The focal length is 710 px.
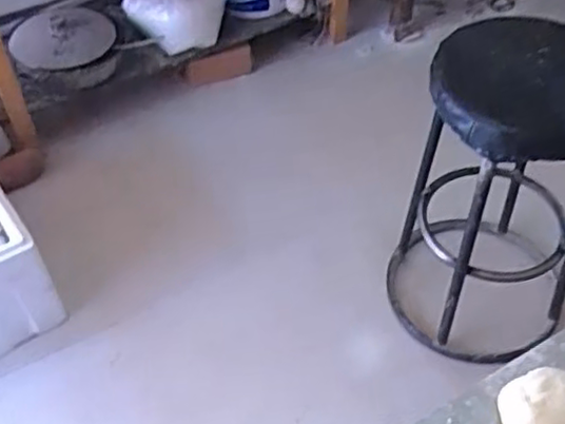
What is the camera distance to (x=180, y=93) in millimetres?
1994

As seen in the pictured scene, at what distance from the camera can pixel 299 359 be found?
158.3cm

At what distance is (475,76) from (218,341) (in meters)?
0.825

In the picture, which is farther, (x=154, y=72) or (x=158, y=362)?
(x=154, y=72)

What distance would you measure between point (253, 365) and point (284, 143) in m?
0.664

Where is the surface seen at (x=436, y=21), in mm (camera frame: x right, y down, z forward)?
(506, -624, 2312)

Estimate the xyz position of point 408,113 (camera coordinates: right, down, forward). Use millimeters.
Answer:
(400, -313, 2247)

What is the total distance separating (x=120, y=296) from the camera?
163.3 cm

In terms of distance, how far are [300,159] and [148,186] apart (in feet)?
1.400

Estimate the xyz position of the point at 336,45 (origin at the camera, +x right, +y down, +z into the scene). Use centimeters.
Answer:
(17.2, -52.4, 224.5)

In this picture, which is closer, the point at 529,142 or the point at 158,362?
the point at 529,142

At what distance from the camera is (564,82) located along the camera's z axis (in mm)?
1099

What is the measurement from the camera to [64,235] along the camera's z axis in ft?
6.544

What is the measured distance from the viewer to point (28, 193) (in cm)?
194.3

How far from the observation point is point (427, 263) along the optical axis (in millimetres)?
1650

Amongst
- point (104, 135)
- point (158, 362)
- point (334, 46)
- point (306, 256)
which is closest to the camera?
point (158, 362)

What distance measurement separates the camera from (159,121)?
6.475 ft

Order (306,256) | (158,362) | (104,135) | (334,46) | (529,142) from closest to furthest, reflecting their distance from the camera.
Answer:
(529,142) → (158,362) → (306,256) → (104,135) → (334,46)

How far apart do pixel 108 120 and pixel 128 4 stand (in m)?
0.310

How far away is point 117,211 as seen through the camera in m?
1.993

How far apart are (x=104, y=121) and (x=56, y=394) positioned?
740 millimetres

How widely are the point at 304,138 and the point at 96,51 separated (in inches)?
23.43

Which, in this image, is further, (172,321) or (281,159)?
(281,159)
